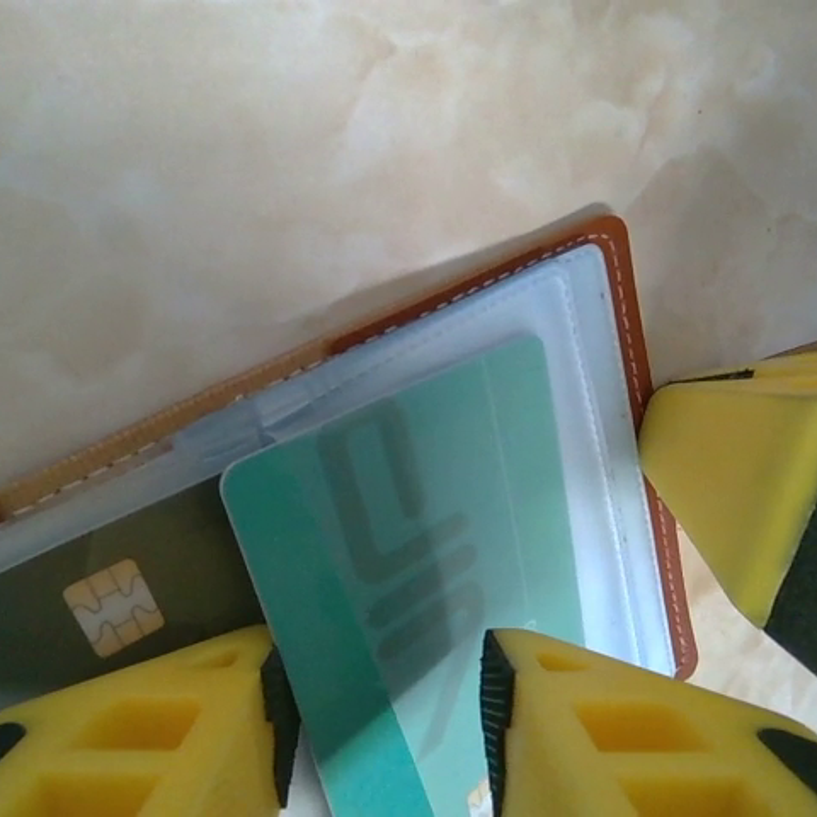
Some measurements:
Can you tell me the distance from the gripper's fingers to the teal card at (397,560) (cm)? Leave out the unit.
1.4
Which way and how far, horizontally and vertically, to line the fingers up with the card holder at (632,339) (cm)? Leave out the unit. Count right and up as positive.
4.4, 3.0
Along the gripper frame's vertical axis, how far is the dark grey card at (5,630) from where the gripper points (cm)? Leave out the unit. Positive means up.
1.6
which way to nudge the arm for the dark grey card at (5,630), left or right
left
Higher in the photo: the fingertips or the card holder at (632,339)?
the card holder at (632,339)
